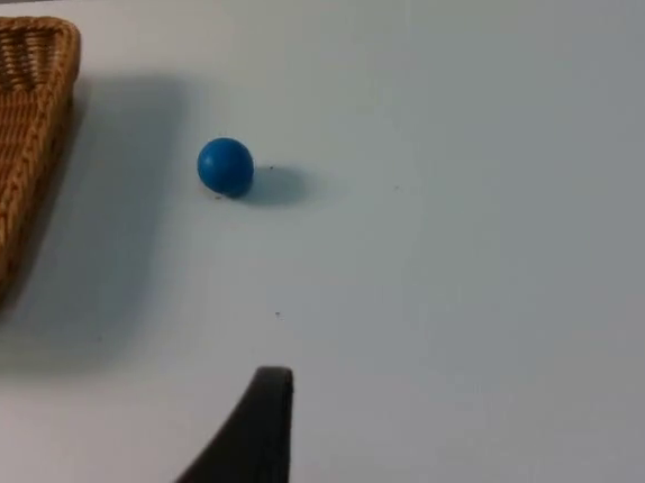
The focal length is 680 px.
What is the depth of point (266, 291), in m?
0.465
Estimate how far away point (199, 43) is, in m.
0.669
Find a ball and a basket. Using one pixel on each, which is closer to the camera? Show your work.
Ball: pixel (226, 165), depth: about 50.0 cm
Basket: pixel (6, 136), depth: about 56.7 cm
Comparison: 50.0 < 56.7
Closer to the camera: ball
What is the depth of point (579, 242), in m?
0.481
